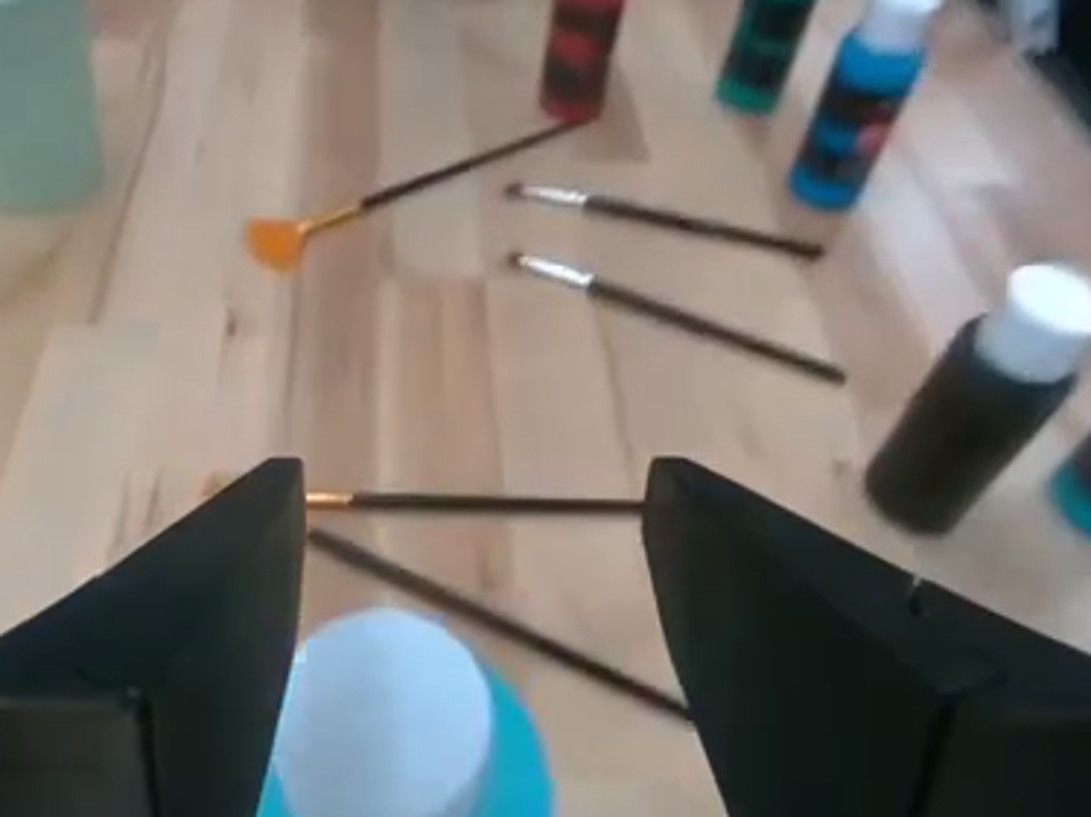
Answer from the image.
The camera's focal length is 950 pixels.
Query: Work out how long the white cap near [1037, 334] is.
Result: 0.035 meters
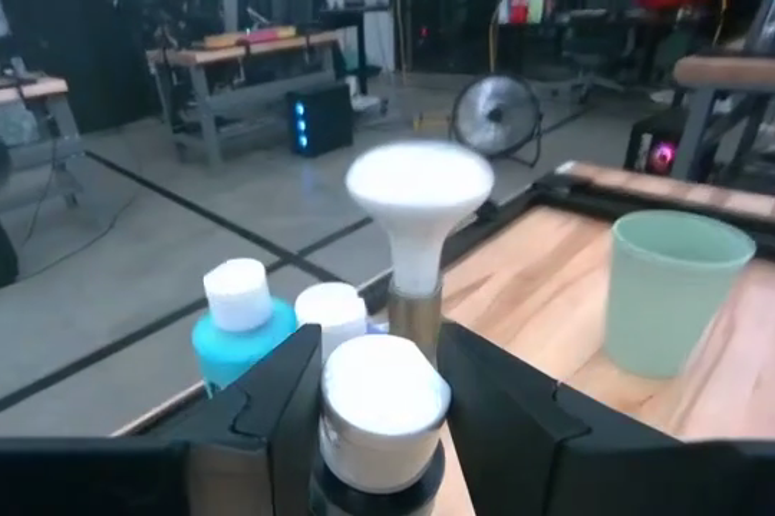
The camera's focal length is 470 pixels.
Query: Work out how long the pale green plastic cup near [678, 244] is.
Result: 0.124 meters
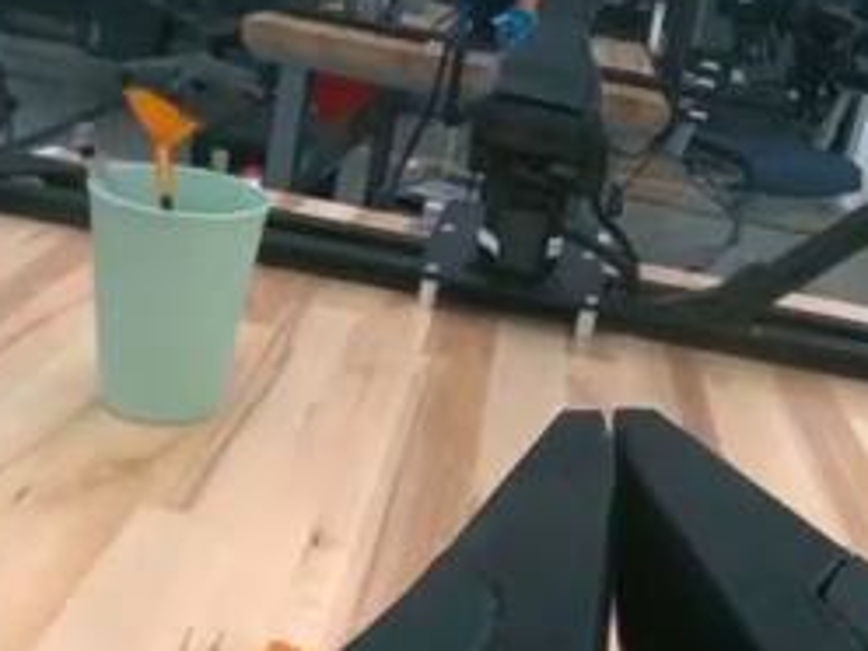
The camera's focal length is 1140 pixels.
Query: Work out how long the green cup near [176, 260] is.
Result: 0.121 meters
